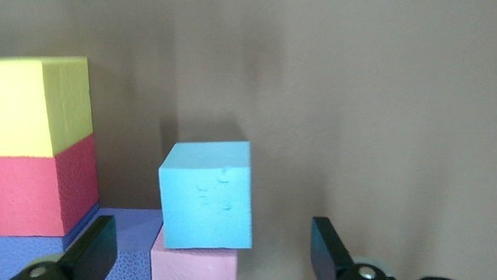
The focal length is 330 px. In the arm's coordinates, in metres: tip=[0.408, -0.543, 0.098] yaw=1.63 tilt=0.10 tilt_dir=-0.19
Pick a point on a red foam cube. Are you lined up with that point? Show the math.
Red foam cube: pixel (31, 193)
Going straight down, the gripper lands at: (220, 191)
Offset right in the image ≈ -0.125 m
Offset up in the image ≈ 0.000 m
Image right, in the arm's axes = (cos(yaw), sin(yaw)) = (cos(1.63), sin(1.63)) = (-0.059, 0.998)
Image up, in the arm's axes = (-sin(yaw), cos(yaw)) = (-0.998, -0.059)
Move = offset right × image right + offset up × image up = -0.125 × (-0.059, 0.998) + 0.000 × (-0.998, -0.059) = (0.007, -0.125) m
New position = tip + move = (0.408, -0.543) + (0.007, -0.125) = (0.415, -0.668) m
Distance to move = √(0.007² + (-0.125)²) = 0.125 m
Lined up (within 0.02 m)? 0.125 ≥ 0.02, so no
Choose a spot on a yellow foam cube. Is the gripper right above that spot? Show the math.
Yellow foam cube: pixel (26, 107)
Going straight down, the gripper lands at: (220, 191)
Offset right in the image ≈ -0.121 m
Offset up in the image ≈ 0.057 m
Image right, in the arm's axes = (cos(yaw), sin(yaw)) = (cos(1.63), sin(1.63)) = (-0.059, 0.998)
Image up, in the arm's axes = (-sin(yaw), cos(yaw)) = (-0.998, -0.059)
Move = offset right × image right + offset up × image up = -0.121 × (-0.059, 0.998) + 0.057 × (-0.998, -0.059) = (-0.050, -0.124) m
New position = tip + move = (0.408, -0.543) + (-0.050, -0.124) = (0.358, -0.667) m
Distance to move = √((-0.050)² + (-0.124)²) = 0.134 m
Lined up (within 0.02 m)? 0.134 ≥ 0.02, so no
